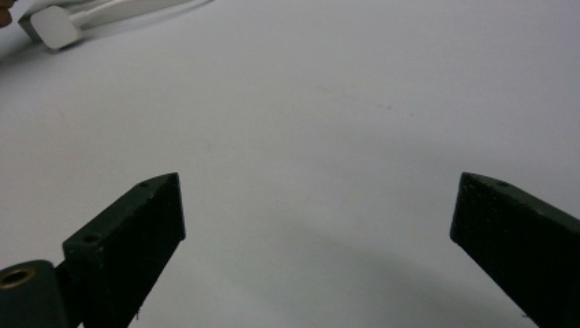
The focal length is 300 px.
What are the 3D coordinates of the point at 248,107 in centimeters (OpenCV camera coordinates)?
(-2.9, -4.0, 21.2)

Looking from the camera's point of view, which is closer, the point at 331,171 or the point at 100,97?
the point at 331,171

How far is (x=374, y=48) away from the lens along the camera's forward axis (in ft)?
0.755

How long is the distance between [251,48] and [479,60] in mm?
177

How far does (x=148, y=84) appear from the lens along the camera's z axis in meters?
0.254

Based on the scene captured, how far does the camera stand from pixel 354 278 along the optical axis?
0.417 ft

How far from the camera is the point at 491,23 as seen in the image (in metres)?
0.224

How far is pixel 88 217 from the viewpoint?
172 millimetres

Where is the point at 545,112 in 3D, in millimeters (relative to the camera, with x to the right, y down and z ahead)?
(142, -28, 164)

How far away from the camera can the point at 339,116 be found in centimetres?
18.9

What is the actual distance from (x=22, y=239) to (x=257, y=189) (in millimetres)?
141

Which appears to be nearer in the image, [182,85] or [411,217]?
[411,217]

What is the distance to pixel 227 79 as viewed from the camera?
237 millimetres

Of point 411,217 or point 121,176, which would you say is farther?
point 121,176

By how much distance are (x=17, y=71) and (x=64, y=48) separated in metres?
0.052

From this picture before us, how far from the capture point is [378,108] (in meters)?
0.188

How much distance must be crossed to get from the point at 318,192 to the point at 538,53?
6.96 inches
